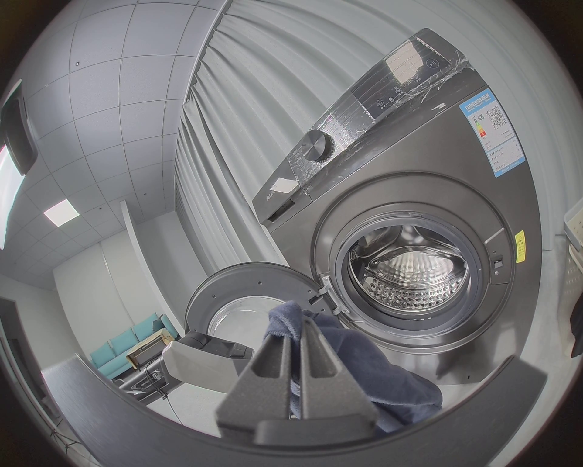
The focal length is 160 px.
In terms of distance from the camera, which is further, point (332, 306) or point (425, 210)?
point (332, 306)

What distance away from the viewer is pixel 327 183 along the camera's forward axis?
301 millimetres

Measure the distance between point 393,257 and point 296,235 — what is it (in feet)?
1.405

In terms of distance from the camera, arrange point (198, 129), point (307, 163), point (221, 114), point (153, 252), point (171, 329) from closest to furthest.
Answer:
point (307, 163) < point (221, 114) < point (198, 129) < point (171, 329) < point (153, 252)

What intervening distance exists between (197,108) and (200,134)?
0.449m

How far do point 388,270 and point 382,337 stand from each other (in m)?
0.300

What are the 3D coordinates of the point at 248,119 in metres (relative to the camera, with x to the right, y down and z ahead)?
(-0.329, -0.868, 1.028)

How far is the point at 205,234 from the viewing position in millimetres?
2190

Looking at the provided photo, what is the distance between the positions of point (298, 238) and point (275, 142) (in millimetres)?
826

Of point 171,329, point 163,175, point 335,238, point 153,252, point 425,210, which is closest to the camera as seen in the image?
point 425,210

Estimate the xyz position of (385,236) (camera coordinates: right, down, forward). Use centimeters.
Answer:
(35.7, 1.1, 55.0)

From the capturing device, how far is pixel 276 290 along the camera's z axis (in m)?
0.394

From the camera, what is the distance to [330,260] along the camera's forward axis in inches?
15.50

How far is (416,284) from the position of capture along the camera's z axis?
1.610 ft

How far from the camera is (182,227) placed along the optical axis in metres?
3.721

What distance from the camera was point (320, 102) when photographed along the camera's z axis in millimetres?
676

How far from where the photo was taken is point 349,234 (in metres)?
0.325

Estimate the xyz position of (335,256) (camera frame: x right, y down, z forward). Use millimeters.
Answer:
(104, 55, 368)

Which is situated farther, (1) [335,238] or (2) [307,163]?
(1) [335,238]

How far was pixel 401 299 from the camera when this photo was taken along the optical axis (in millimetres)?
459

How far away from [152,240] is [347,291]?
4619 mm

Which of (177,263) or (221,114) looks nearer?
(221,114)

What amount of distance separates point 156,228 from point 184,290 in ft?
5.939
